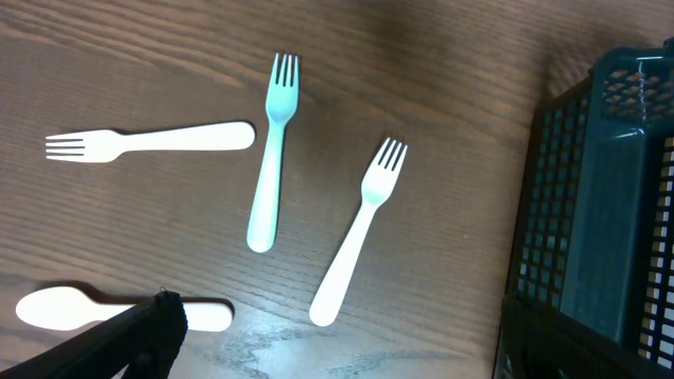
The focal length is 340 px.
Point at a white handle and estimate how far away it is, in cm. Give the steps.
Position in the image: (329, 298)
Edge pixels: (318, 325), (367, 203)
Apparent size = √((367 - 318)² + (325 - 203)²) = 131 px
Actual size ≈ 10.8 cm
Distance = focal length × actual size / apparent size = 340 × 10.8 / 131 = 28.0 cm
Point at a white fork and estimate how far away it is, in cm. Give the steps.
Position in the image: (95, 146)
Edge pixels: (47, 150), (254, 133)
Apparent size = √((254 - 47)² + (150 - 133)²) = 208 px
Actual size ≈ 16.9 cm
Distance = focal length × actual size / apparent size = 340 × 16.9 / 208 = 27.6 cm
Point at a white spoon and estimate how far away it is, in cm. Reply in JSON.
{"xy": [57, 308], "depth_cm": 26.6}
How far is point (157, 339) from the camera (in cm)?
8.5
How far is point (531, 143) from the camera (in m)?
0.290
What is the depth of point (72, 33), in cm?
28.1
